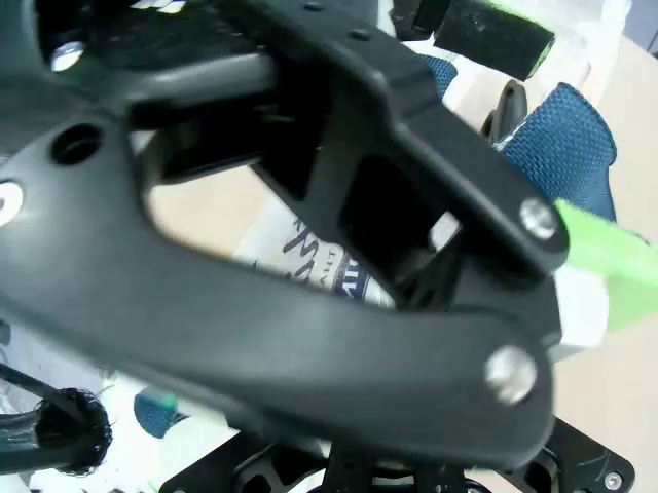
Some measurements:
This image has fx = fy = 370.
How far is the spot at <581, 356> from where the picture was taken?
~11.1 inches.

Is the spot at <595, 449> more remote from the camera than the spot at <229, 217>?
No.

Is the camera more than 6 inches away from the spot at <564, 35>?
Yes.

